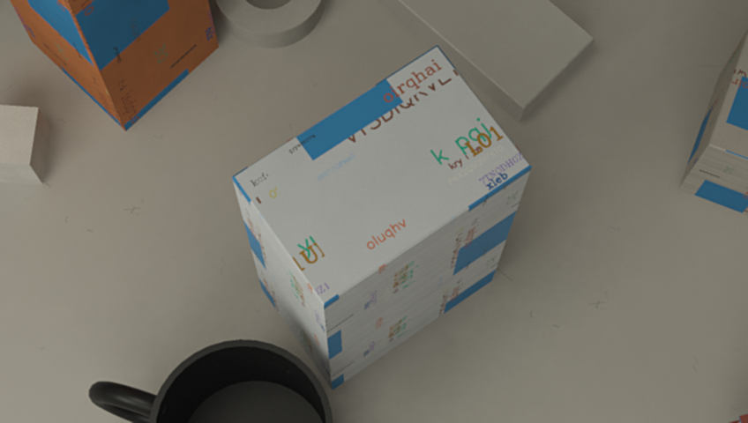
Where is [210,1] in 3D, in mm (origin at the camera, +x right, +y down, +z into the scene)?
(-88, -114, 747)

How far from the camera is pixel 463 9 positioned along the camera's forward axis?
2.370 feet

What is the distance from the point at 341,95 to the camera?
73.1 cm

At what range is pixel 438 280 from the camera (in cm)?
61.4

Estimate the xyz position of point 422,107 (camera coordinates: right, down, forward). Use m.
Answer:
(0.019, -0.041, 0.542)

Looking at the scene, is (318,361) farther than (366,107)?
Yes

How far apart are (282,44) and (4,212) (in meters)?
0.169

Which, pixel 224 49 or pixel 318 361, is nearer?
pixel 318 361

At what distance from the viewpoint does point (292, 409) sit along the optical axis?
26.57 inches

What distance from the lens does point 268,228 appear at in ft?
1.730

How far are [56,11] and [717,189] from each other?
334mm

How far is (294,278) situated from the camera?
0.548 metres

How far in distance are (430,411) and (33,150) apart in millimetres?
236

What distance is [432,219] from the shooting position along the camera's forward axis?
0.528 meters

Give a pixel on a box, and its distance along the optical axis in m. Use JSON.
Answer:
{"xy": [382, 214], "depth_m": 0.529}

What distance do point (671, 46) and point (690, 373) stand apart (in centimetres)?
17.8

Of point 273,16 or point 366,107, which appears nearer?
point 366,107

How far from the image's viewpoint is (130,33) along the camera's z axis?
0.645 meters
